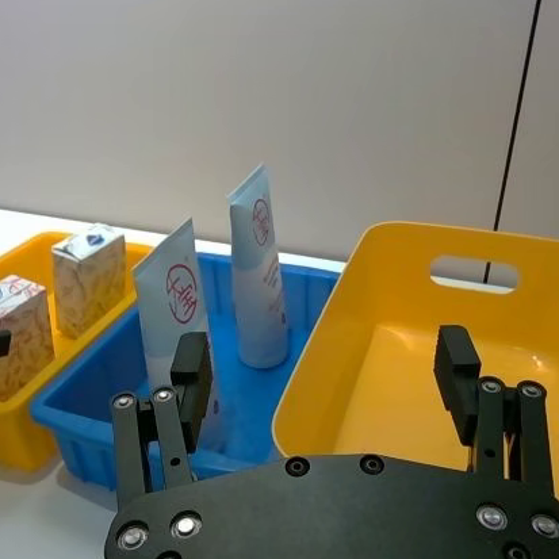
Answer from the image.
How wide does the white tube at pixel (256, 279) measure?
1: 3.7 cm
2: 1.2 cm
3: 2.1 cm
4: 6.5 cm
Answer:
1: 3.7 cm
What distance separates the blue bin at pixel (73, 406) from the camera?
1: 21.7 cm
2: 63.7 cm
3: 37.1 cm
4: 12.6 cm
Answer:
3: 37.1 cm
